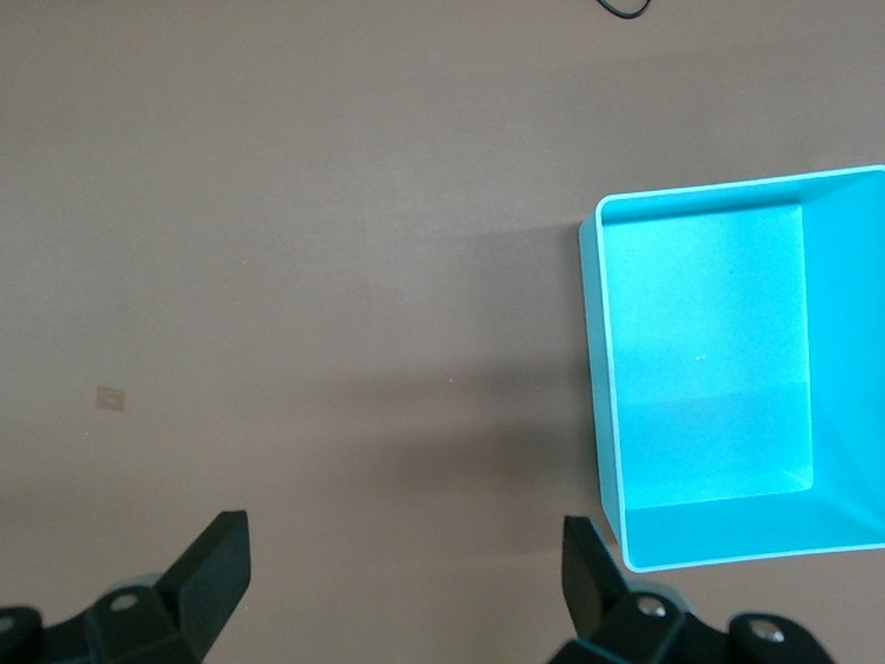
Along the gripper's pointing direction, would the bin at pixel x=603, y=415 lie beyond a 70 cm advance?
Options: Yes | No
No
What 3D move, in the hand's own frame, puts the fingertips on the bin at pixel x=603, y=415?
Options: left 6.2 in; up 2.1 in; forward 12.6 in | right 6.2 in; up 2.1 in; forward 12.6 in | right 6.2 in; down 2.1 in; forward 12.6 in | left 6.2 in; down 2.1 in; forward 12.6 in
right 6.2 in; down 2.1 in; forward 12.6 in
